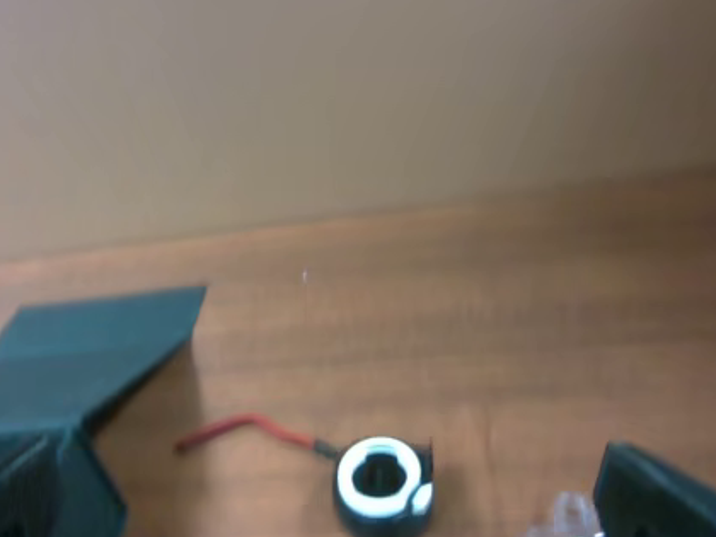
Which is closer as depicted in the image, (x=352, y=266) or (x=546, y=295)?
(x=546, y=295)

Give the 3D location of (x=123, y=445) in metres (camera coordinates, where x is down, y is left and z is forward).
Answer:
(0.124, 0.164, 0.379)

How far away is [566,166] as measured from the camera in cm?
60.2

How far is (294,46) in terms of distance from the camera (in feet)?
1.699

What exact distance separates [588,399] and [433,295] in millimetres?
152

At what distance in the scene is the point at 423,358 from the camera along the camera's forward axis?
41.8 centimetres

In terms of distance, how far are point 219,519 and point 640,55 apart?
54.0 centimetres

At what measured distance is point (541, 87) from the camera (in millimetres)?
550

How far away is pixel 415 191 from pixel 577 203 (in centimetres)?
16.6

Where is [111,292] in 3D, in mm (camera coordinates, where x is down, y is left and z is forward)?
(24, 248, 543)

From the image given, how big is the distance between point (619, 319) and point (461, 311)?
0.118 meters

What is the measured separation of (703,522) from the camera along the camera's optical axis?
71 millimetres

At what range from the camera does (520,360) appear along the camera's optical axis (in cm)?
40.5

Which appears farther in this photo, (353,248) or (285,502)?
(353,248)

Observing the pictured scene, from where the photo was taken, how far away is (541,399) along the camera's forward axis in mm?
374

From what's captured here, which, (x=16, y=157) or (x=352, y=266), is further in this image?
(x=16, y=157)

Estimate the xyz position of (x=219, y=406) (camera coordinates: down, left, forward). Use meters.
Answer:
(0.101, 0.102, 0.400)

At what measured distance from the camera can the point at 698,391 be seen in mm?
364

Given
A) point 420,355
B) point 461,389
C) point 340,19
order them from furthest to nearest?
point 340,19 > point 420,355 > point 461,389

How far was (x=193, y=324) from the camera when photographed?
0.483 m

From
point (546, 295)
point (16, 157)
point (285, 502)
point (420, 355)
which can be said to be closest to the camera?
point (285, 502)

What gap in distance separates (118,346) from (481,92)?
1.363ft

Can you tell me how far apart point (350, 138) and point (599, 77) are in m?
0.250
